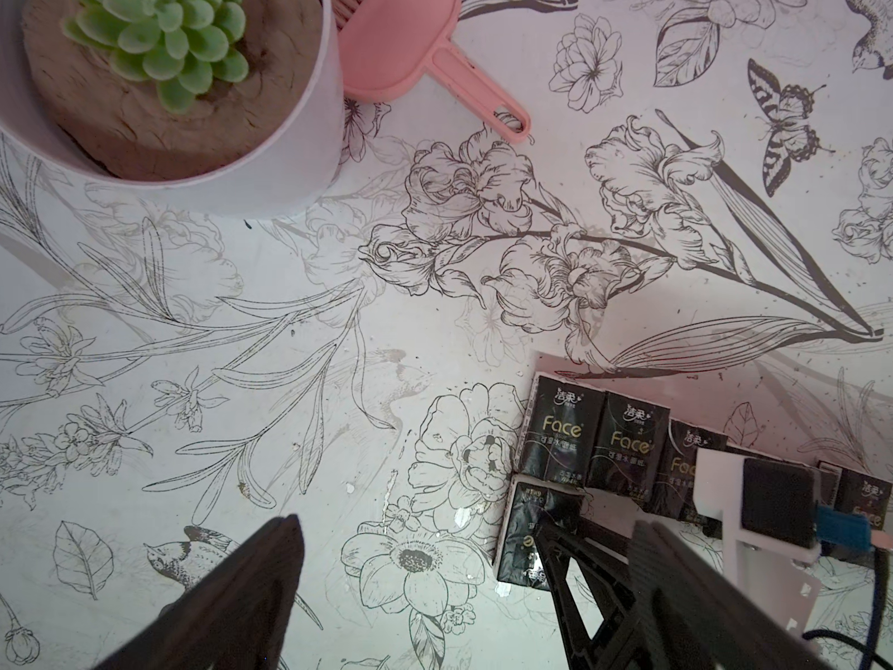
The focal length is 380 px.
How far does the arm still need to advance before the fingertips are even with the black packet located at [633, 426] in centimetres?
13.4 centimetres.
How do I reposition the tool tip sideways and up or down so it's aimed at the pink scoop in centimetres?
5.0 centimetres to the left and 13.2 centimetres up.
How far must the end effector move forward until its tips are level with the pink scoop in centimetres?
24.0 centimetres.
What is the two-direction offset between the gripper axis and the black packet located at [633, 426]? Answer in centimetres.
10.8 centimetres to the right and 8.0 centimetres down.
